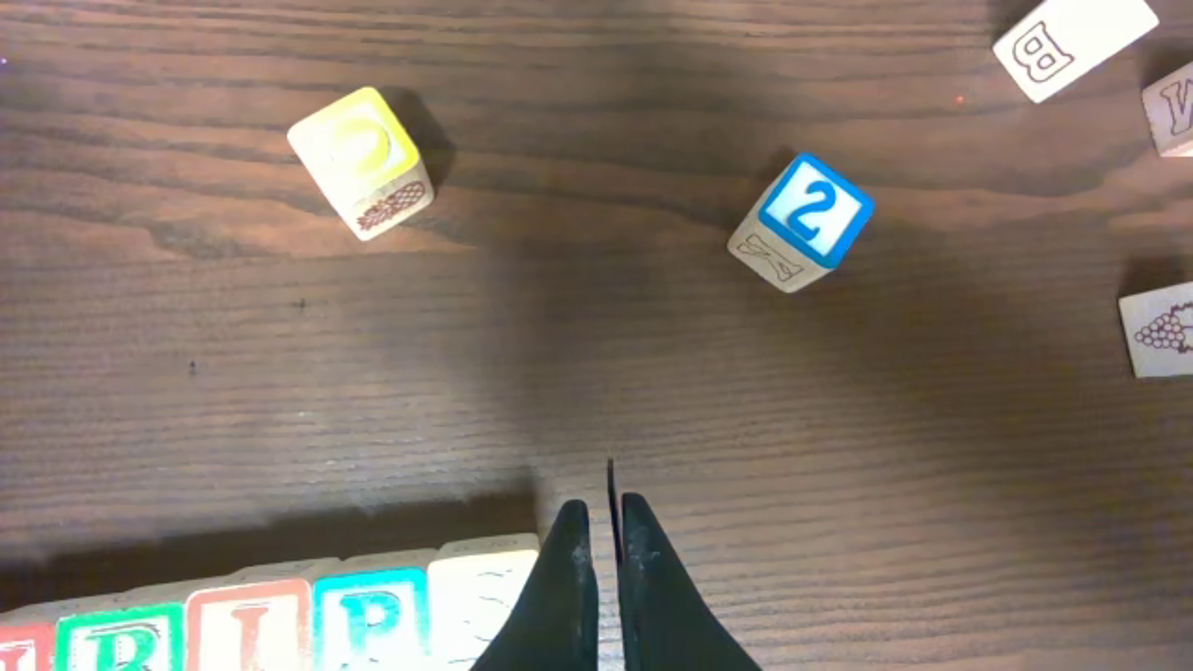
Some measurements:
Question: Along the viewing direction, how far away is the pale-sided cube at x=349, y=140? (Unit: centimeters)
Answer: Looks like 17.7 cm.

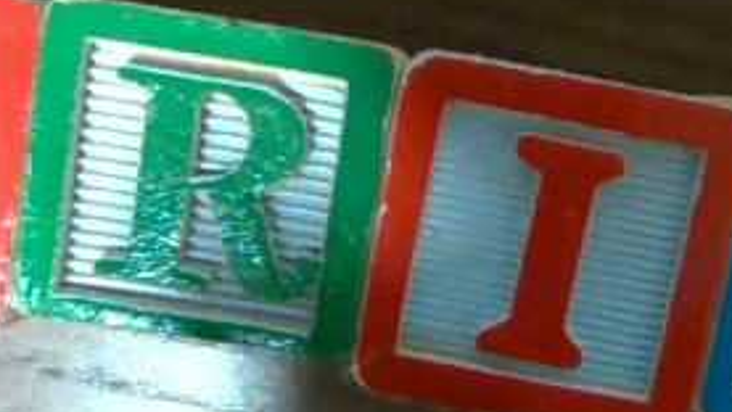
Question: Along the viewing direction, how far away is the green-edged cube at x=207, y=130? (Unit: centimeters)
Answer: Looks like 7.2 cm.

